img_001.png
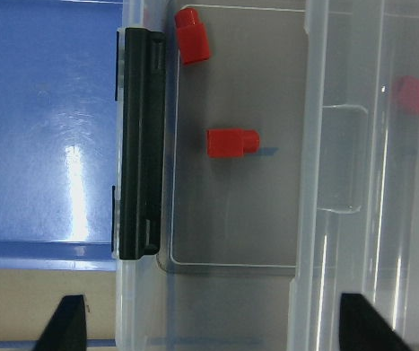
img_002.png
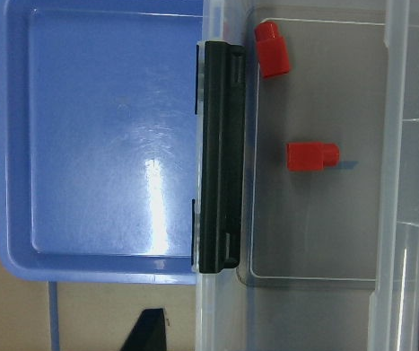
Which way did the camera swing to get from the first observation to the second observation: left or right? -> left
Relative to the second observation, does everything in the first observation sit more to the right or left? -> left
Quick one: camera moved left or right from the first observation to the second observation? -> left
